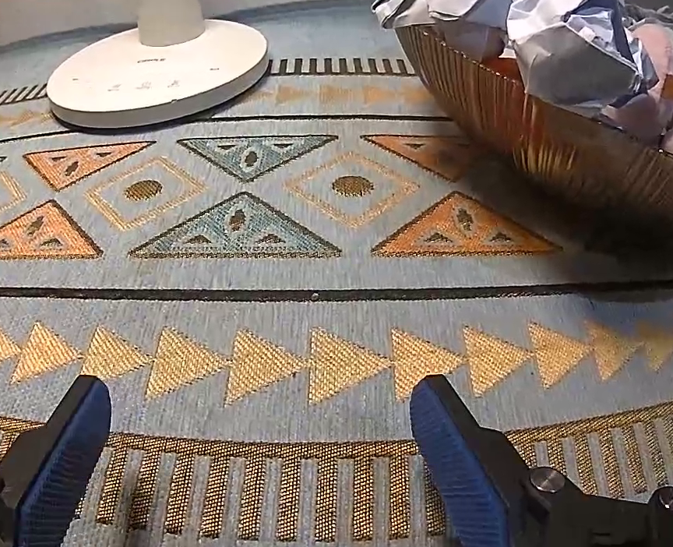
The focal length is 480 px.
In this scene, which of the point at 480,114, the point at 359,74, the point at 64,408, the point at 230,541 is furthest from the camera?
the point at 359,74

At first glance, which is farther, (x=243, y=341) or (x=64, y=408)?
(x=243, y=341)

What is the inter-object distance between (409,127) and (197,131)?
12.1 cm

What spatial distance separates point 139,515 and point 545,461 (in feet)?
0.41

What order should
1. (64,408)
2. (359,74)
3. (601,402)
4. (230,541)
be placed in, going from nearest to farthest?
1. (64,408)
2. (230,541)
3. (601,402)
4. (359,74)

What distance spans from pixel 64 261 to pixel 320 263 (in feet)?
0.37

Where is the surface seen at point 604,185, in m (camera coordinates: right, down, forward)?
(0.102, -0.031, 0.158)

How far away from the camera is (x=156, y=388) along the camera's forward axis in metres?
0.15

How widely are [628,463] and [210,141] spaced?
24.7 cm

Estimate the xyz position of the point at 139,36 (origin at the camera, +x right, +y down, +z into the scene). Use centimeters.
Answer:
(-14.5, -18.3, 31.3)

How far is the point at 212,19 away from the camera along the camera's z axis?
0.34 meters

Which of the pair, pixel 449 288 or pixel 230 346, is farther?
pixel 449 288

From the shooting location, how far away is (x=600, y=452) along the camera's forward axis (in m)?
0.14

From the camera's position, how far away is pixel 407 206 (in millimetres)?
216

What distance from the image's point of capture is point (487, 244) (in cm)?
20.3

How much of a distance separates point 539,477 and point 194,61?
0.30 m

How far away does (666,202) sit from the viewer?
0.485 feet

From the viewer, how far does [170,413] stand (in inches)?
5.64

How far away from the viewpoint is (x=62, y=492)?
73 mm

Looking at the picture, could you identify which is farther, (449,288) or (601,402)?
(449,288)

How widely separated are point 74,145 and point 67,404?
0.21 metres

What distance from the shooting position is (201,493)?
12.6 centimetres

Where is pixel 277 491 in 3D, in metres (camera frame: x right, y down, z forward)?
(-0.015, 0.063, 0.129)
